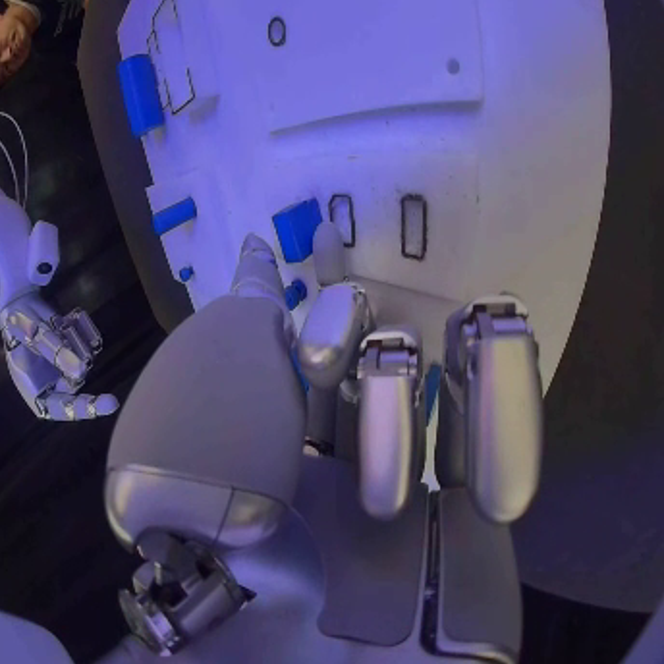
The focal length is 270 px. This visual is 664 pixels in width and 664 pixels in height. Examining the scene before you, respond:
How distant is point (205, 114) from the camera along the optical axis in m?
0.153

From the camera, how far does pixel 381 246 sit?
12.6cm

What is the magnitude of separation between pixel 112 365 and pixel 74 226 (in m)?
0.513

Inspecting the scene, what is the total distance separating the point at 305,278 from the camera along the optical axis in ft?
0.589

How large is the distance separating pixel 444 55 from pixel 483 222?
0.057m

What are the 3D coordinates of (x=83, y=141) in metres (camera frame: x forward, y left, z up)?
(0.551, 0.870, 0.536)

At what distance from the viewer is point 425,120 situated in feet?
0.305

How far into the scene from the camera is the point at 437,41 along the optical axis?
0.228 ft

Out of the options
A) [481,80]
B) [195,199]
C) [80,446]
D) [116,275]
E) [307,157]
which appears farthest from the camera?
[116,275]

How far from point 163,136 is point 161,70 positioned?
0.220 feet

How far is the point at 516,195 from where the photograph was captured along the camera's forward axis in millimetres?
88

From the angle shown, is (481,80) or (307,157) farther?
(307,157)

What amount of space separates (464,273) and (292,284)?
0.115 metres

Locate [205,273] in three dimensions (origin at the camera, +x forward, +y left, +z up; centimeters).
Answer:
(24.1, 12.7, 4.7)

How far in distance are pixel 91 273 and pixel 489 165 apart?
130.7 cm

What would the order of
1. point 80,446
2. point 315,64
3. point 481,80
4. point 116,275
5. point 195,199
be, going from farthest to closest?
point 116,275 → point 80,446 → point 195,199 → point 315,64 → point 481,80

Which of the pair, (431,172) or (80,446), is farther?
(80,446)

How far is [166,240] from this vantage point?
0.261m

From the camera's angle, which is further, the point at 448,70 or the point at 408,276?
the point at 408,276

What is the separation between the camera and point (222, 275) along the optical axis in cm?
22.5

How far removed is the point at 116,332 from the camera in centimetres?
97.6

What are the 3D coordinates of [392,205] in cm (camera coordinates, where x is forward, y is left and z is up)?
(11.3, -2.9, 4.5)

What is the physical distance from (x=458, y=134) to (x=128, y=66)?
0.254 m
